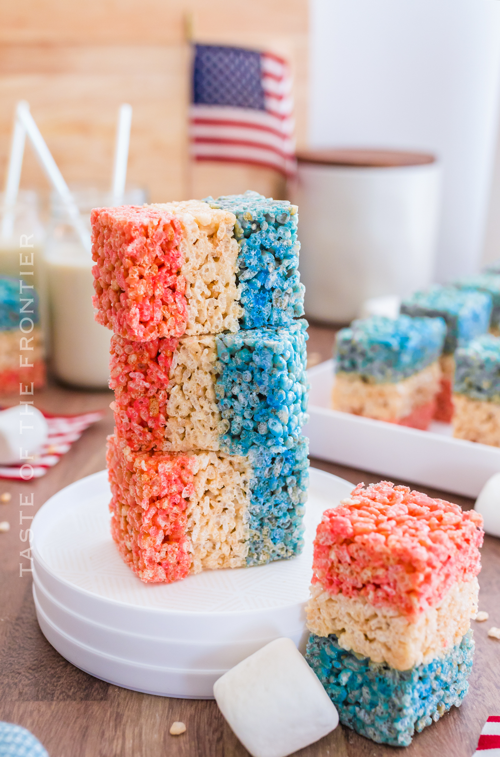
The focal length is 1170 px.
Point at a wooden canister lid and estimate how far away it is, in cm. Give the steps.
Pixel: (365, 158)
Edge pixels: (297, 157), (435, 160)
Size in the image = √((435 − 297)² + (160 − 157)²) = 138 px
True size ≈ 11.2 cm
Depth = focal length × true size ÷ size in the image = 1170 × 11.2 ÷ 138 = 95.0 cm
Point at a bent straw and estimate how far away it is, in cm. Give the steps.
Pixel: (54, 173)
Edge pixels: (19, 103), (90, 249)
Size in the image = √((90 − 19)² + (249 − 103)²) = 162 px
True size ≈ 10.6 cm
Depth = focal length × true size ÷ size in the image = 1170 × 10.6 ÷ 162 = 76.6 cm
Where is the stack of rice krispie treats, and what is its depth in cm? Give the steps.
Pixel: (204, 383)
Edge pixels: (198, 201), (210, 568)
Size in the image = √((210 − 198)² + (568 − 201)²) = 367 px
True size ≈ 16.1 cm
Depth = focal length × true size ÷ size in the image = 1170 × 16.1 ÷ 367 = 51.3 cm
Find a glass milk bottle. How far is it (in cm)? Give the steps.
Pixel: (76, 298)
Edge pixels: (73, 194), (78, 386)
Size in the image = √((78 − 73)² + (386 − 194)²) = 192 px
True size ≈ 12.9 cm
Depth = focal length × true size ÷ size in the image = 1170 × 12.9 ÷ 192 = 78.6 cm
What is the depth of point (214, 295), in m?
0.508
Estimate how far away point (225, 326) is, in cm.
51.1
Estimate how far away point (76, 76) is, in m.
0.925
